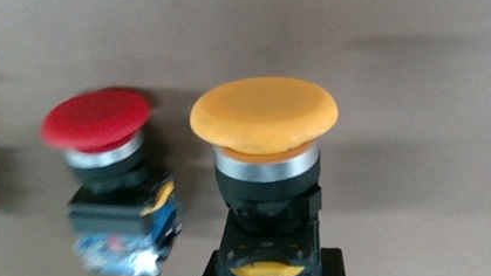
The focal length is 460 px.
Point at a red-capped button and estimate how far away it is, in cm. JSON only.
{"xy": [94, 123], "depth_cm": 16.7}
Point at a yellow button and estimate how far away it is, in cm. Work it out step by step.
Position in the image: (260, 115)
Edges: (190, 116), (336, 116)
Size in pixels = 336 - 190 = 146 px
Actual size ≈ 4.0 cm
Distance from the camera = focal length × actual size / size in pixels = 460 × 4.0 / 146 = 12.6 cm
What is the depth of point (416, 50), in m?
0.17
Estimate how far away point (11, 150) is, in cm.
21.1
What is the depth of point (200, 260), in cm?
22.8
